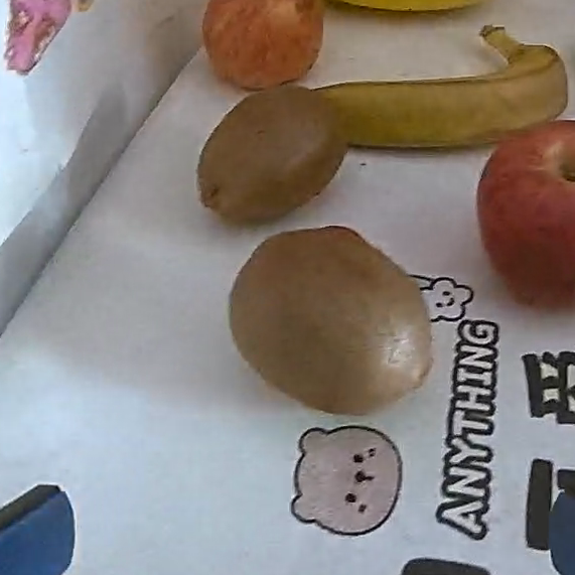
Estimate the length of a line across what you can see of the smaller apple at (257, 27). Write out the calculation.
True size ≈ 6.3 cm
Edge pixels: (202, 40), (324, 12)
Size in the image = √((324 - 202)² + (40 - 12)²) = 125 px
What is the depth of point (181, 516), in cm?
20.9
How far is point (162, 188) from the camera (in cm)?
31.7
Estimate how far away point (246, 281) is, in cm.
22.2
